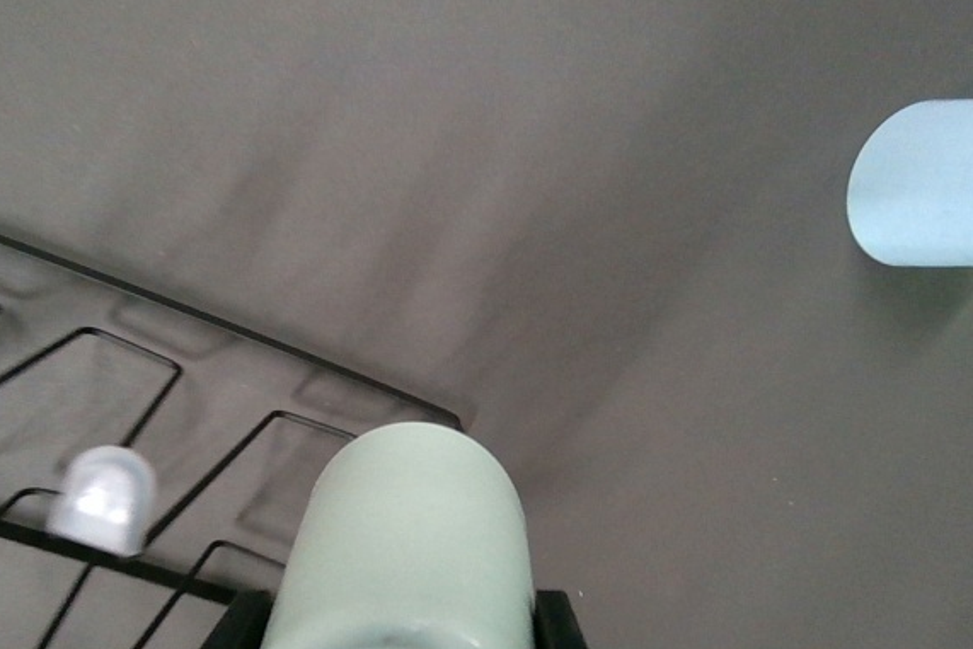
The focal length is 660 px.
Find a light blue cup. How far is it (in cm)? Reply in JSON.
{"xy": [917, 184], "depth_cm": 27.9}
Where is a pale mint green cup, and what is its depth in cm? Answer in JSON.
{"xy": [403, 549], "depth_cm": 14.2}
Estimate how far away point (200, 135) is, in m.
0.271
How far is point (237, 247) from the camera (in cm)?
28.5
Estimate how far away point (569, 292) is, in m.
0.310
